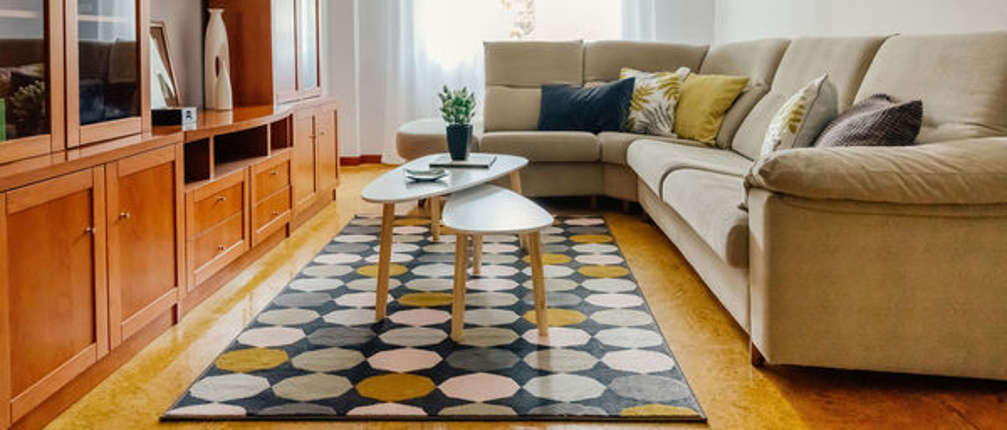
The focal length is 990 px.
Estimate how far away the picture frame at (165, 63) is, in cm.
407.4
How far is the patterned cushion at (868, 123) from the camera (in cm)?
269.9
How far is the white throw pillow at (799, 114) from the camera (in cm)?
329.3
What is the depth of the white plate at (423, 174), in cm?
328.5
